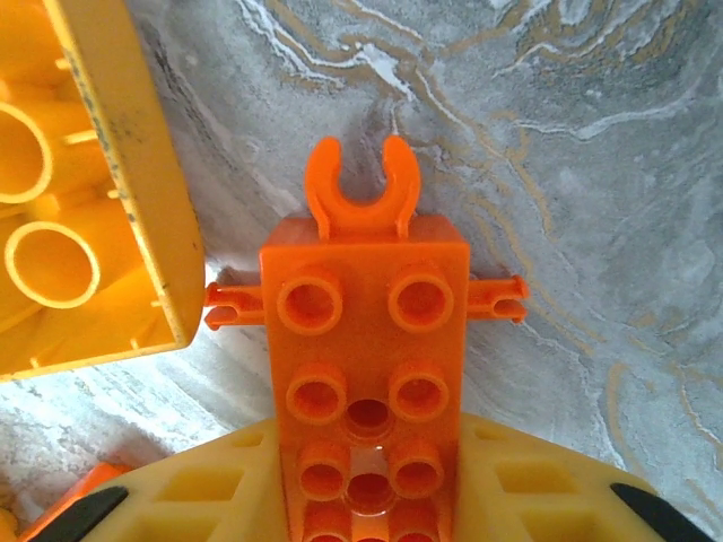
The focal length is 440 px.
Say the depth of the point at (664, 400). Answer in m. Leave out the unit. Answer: 0.097
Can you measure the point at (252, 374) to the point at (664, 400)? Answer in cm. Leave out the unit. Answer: 9.1
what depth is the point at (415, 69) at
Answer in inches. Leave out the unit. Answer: 2.9
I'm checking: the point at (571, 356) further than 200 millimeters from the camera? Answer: nope
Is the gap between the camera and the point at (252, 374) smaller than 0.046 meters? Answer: nope
